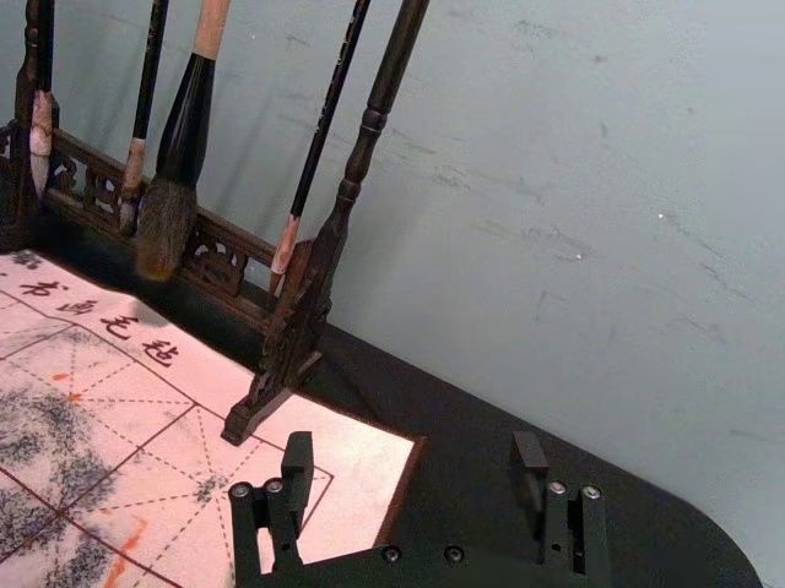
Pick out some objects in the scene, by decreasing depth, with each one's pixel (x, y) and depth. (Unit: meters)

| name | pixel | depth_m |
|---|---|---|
| dark wooden brush stand | [84, 189] | 0.430 |
| black calligraphy brush | [43, 101] | 0.319 |
| black calligraphy brush | [129, 195] | 0.315 |
| black calligraphy brush | [168, 208] | 0.288 |
| white calligraphy felt mat | [117, 471] | 0.250 |

